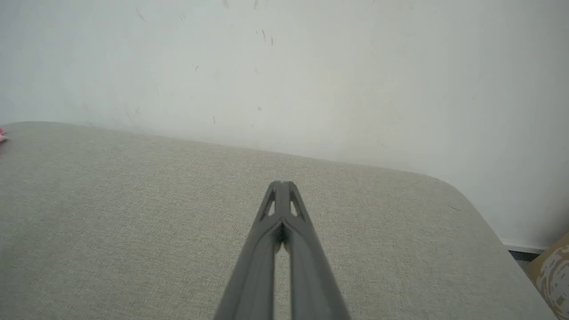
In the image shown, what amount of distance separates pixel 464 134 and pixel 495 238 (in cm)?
26.3

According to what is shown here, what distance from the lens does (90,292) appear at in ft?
0.63

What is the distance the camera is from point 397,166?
550mm

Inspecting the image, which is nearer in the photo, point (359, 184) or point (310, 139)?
point (359, 184)

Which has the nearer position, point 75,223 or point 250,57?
point 75,223

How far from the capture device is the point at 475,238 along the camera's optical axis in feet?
0.98

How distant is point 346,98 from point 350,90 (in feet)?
0.06

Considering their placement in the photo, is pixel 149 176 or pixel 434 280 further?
pixel 149 176

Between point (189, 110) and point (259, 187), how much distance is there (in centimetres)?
36.9

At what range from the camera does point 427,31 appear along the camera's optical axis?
0.39 metres

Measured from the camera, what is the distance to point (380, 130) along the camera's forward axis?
0.51 m

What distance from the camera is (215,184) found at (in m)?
0.33

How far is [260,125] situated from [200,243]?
1.237 feet

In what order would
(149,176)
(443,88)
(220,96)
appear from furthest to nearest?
(220,96)
(443,88)
(149,176)

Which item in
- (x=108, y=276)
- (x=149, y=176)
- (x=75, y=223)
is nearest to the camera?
(x=108, y=276)

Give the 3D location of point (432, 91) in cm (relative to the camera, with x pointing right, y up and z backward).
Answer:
(30.8, 17.5, -44.5)

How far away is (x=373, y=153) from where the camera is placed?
0.54m

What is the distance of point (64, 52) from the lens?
0.54 metres

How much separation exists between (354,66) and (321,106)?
106 mm

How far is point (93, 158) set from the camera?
368 mm

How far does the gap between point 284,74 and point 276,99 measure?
0.06 m

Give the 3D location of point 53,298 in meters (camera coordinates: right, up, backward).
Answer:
(-0.212, -0.112, -0.186)

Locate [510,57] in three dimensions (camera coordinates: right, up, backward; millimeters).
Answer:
(428, 224, -387)
